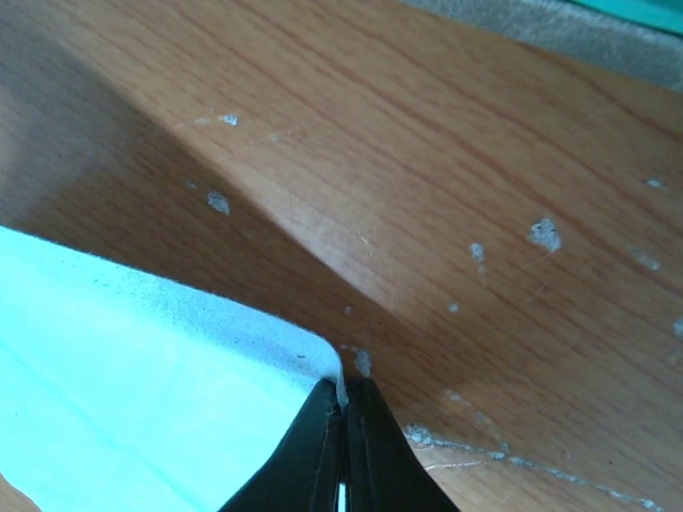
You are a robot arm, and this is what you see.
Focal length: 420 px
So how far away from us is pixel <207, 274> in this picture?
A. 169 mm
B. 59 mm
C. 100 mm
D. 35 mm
C.
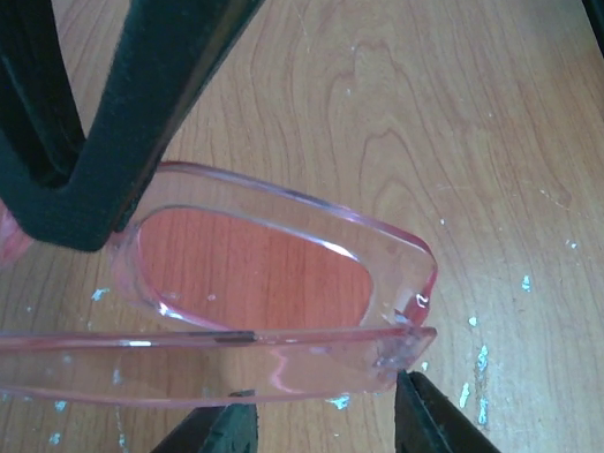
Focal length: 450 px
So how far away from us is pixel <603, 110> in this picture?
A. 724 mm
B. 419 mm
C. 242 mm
C.
